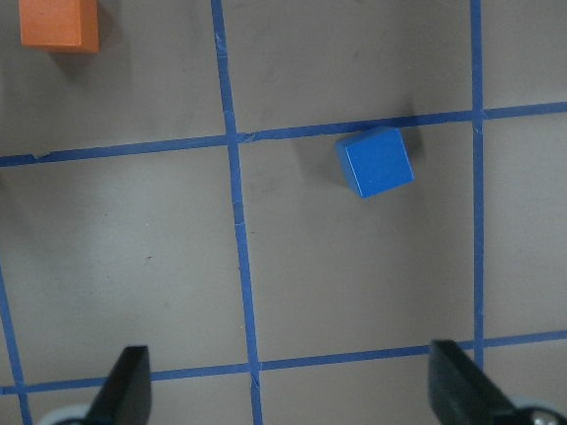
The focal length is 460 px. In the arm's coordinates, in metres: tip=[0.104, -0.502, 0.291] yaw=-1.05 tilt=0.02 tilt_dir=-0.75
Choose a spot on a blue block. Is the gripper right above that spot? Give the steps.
Blue block: pixel (374, 158)
Going straight down, the gripper lands at: (259, 215)
Gap right in the image ≈ 0.098 m
Gap up in the image ≈ 0.056 m
Image right, in the arm's axes = (cos(yaw), sin(yaw)) = (cos(-1.05), sin(-1.05)) = (0.498, -0.867)
Image up, in the arm's axes = (-sin(yaw), cos(yaw)) = (0.867, 0.498)
Move = gap right × image right + gap up × image up = 0.098 × (0.498, -0.867) + 0.056 × (0.867, 0.498) = (0.097, -0.057) m
New position = tip + move = (0.104, -0.502) + (0.097, -0.057) = (0.201, -0.559) m
Distance to move = √(0.097² + (-0.057)²) = 0.113 m
Lined up (within 0.02 m)? 0.113 ≥ 0.02, so no
